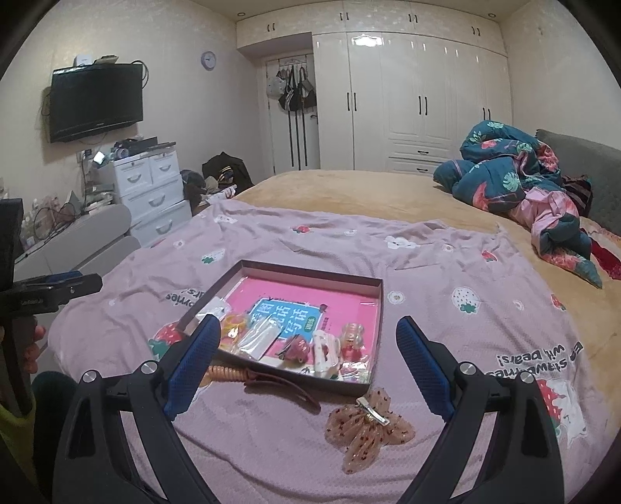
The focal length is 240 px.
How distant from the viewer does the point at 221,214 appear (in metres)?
0.831

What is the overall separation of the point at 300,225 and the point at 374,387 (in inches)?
21.34

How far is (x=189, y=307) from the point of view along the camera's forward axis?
419 mm

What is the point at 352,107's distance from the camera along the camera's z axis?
7.350ft

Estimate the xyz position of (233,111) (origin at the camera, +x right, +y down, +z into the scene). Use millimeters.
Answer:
(-921, -1767, 2439)

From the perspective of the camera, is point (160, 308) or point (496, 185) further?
point (496, 185)

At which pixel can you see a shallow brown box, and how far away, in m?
[379, 310], 0.378 m

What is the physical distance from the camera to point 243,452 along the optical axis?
192 millimetres

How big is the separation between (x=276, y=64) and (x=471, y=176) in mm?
3147

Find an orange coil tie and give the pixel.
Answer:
(225,374)

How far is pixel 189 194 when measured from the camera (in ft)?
5.300

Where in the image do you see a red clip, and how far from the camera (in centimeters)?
(297, 347), 30.8 centimeters

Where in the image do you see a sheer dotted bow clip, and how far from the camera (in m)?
[367, 428], 0.194 m

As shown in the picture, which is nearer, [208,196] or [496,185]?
[496,185]

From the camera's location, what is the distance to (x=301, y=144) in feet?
10.366

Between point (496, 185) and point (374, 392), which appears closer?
point (374, 392)

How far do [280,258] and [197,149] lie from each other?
2083 millimetres

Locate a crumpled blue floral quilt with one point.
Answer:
[520,175]

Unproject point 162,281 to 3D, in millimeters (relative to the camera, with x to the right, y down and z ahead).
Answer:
(-346, 63, 486)

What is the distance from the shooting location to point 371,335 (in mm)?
357

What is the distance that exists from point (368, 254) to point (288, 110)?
10.461 feet

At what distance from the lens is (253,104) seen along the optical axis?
2802 millimetres
